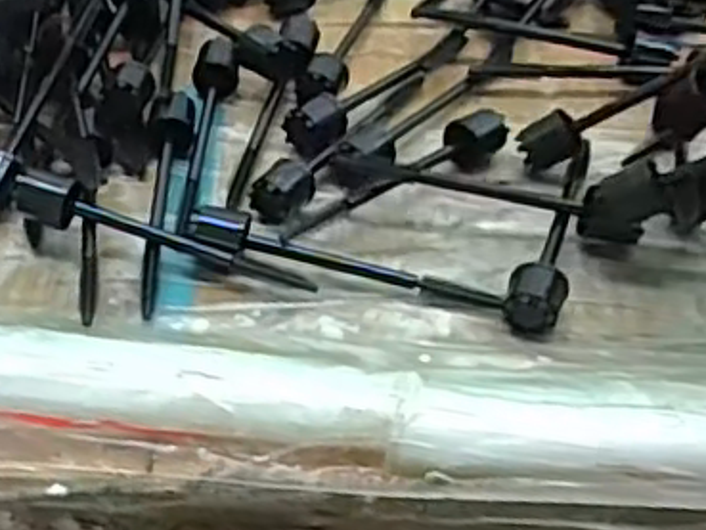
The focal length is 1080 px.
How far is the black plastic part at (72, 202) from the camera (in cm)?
29.9
